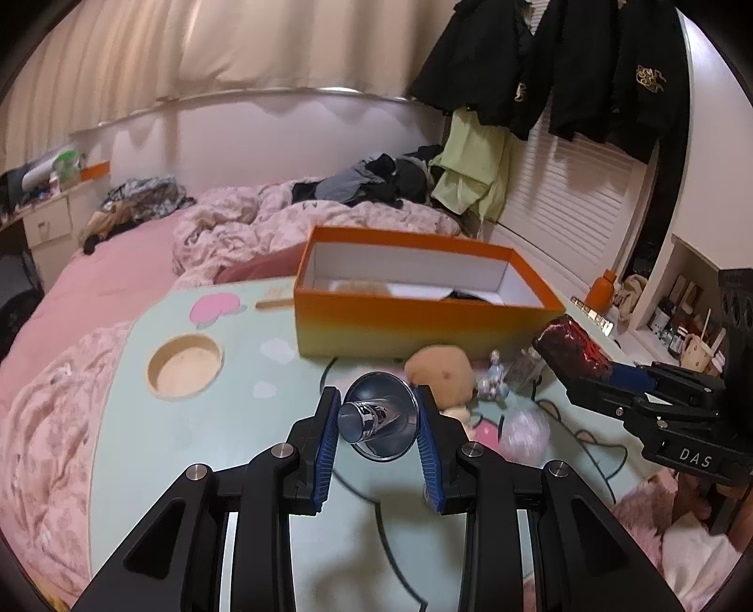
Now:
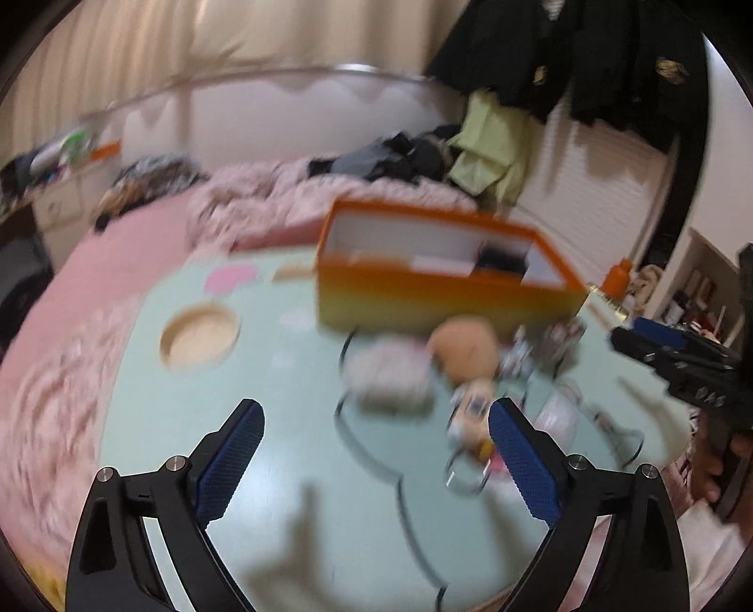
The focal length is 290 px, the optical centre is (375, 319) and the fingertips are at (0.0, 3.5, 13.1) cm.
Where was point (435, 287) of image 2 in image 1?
[408, 314]
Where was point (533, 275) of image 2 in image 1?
[510, 296]
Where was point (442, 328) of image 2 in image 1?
[418, 354]
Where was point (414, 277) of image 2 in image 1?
[391, 302]
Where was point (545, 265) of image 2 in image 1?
[521, 286]
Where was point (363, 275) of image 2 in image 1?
[342, 303]
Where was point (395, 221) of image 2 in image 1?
[374, 245]
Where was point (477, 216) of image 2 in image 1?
[456, 237]
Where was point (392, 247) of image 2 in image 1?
[371, 272]
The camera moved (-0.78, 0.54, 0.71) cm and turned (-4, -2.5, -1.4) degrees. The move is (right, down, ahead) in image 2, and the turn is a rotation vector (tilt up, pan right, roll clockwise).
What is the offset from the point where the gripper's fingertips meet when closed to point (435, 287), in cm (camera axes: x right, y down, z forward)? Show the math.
Same point in image 1: (408, 314)
Lens distortion: too large to triangulate
Depth by eye ~ 19.7 cm
Right of the camera = (x - centre x) * depth / focal length = (435 - 375) * 19.7 / 290 = 4.1 cm
Down from the camera = (y - centre y) * depth / focal length = (287 - 319) * 19.7 / 290 = -2.2 cm
Offset = (right, down, depth) - fingertips = (4.1, -2.2, 19.7) - (0.0, 3.5, 13.1) = (4.1, -5.7, 6.6) cm
If I closed now, would that point be between the fingertips? no
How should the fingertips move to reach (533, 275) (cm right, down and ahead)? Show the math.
Same point in image 1: (510, 296)
Lens distortion: too large to triangulate
Depth by eye ~ 30.4 cm
Right of the camera ~ 18.7 cm
Down from the camera ~ -5.2 cm
Offset = (right, down, depth) - fingertips = (18.7, -5.2, 30.4) - (0.0, 3.5, 13.1) = (18.7, -8.7, 17.3) cm
If I closed now, would that point be between the fingertips? no
